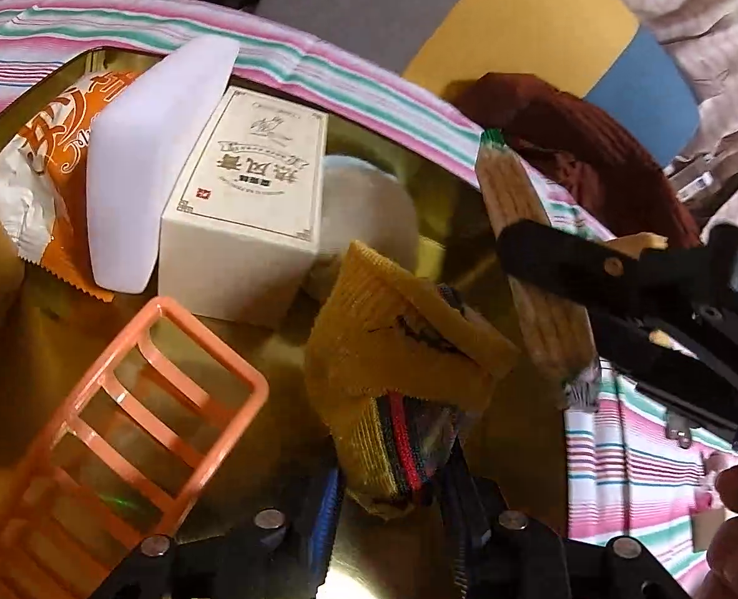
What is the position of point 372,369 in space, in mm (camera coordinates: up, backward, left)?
(-17, -93, -1)

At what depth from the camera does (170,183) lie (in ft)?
0.358

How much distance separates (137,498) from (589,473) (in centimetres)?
25.9

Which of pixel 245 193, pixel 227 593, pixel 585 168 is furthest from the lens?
pixel 585 168

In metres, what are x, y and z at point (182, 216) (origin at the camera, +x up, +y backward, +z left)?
(0.027, -0.109, 0.059)

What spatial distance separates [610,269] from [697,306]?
0.027m

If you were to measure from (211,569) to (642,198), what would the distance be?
2.749 ft

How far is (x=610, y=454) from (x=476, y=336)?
247 mm

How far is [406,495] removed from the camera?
0.094m

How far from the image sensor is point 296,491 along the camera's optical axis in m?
0.087

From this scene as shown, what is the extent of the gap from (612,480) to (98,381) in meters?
0.325

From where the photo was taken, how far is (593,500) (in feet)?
0.689

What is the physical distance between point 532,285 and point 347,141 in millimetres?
126

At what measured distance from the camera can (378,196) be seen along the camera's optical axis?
0.176m

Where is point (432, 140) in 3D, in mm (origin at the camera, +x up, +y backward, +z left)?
(141, -313, -53)

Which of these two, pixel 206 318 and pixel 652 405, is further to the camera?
pixel 652 405

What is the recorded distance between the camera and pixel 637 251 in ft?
1.174

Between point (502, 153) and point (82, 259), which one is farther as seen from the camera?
point (502, 153)

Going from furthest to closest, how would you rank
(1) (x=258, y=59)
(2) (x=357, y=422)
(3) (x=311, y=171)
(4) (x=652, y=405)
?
(4) (x=652, y=405)
(1) (x=258, y=59)
(3) (x=311, y=171)
(2) (x=357, y=422)

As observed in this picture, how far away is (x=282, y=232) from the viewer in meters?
0.122

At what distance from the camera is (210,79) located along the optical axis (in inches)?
4.51

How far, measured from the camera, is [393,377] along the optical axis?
0.092 meters

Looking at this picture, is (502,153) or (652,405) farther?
(652,405)
